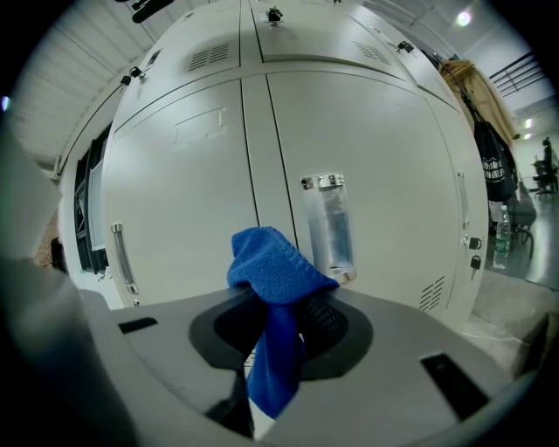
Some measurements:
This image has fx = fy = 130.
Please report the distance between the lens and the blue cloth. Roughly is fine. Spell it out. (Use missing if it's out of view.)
eight centimetres
